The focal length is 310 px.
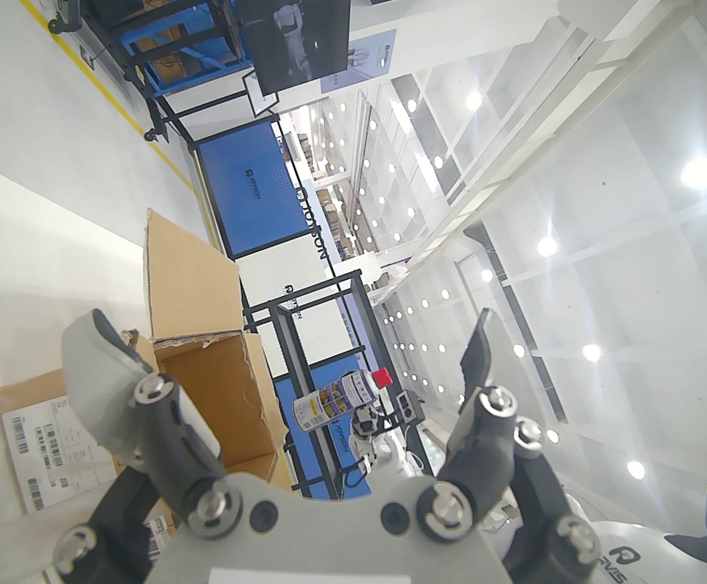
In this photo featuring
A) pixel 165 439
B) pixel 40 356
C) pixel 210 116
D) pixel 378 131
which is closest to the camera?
pixel 165 439

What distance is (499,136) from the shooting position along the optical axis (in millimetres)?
4458

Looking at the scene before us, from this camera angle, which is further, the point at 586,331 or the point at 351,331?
the point at 586,331

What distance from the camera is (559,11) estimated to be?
3.571 meters

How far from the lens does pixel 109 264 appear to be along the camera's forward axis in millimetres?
470

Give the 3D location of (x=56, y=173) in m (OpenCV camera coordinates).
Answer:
(-1.331, -0.538, 1.236)

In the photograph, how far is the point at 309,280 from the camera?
11.031 ft

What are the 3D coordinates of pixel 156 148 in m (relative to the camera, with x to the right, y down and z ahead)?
(-1.717, -1.254, 2.544)

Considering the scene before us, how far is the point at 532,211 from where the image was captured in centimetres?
473.6

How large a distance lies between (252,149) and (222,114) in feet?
1.663

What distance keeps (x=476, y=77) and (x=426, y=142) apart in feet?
3.519

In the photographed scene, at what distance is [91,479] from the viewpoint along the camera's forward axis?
0.233 meters

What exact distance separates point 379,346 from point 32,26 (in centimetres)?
231.6

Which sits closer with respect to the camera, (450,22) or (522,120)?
(450,22)

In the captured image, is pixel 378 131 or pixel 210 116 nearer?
pixel 210 116

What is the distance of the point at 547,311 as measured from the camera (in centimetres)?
485.9

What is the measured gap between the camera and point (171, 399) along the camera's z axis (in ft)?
0.235

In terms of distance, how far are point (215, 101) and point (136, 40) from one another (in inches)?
43.53

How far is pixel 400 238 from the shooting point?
597.2 cm

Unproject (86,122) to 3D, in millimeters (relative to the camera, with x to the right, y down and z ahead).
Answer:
(-1524, -974, 1597)

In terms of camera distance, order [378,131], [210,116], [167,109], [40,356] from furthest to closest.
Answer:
[378,131] > [210,116] > [167,109] > [40,356]

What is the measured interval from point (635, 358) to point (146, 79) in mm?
6280

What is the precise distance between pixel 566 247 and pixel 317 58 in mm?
4070
